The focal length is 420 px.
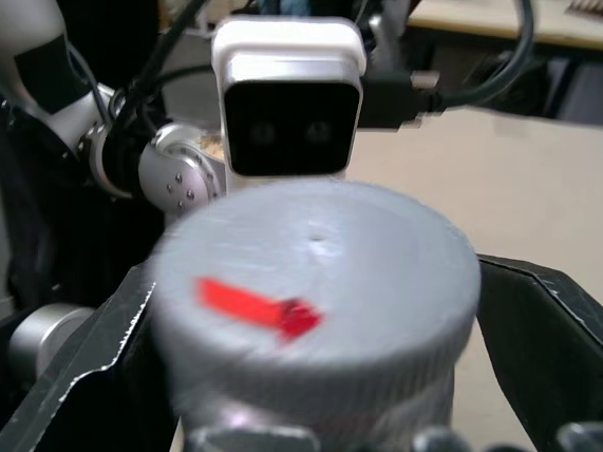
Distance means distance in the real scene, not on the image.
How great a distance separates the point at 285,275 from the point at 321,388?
0.055 ft

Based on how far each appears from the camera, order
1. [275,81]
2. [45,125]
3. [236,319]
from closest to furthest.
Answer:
[236,319]
[275,81]
[45,125]

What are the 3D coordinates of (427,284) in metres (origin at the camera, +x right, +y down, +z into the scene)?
(0.019, 0.009, 0.063)

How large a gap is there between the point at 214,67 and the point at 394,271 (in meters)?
0.09

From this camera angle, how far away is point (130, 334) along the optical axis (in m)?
0.06

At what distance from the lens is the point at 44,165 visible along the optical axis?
0.28 m

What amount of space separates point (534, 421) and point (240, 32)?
4.70 inches

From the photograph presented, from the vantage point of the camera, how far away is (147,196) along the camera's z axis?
0.27m

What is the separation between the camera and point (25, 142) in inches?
10.54

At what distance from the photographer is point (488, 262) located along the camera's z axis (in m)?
0.08

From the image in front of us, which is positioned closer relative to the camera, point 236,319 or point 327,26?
point 236,319

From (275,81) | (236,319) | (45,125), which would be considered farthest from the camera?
(45,125)

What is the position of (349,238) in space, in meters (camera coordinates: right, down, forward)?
(0.008, 0.002, 0.069)

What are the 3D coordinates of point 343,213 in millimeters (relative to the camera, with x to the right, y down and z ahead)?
(8, -2, 74)

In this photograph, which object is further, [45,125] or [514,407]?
[45,125]

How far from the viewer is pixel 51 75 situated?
257 millimetres

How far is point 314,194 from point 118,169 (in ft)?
0.75

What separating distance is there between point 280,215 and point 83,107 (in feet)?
0.86

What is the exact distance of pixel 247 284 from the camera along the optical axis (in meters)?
0.06

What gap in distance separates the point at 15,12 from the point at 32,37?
15mm

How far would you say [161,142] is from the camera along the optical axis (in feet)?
0.83

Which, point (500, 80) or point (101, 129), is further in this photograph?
point (101, 129)

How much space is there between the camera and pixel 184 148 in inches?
9.83
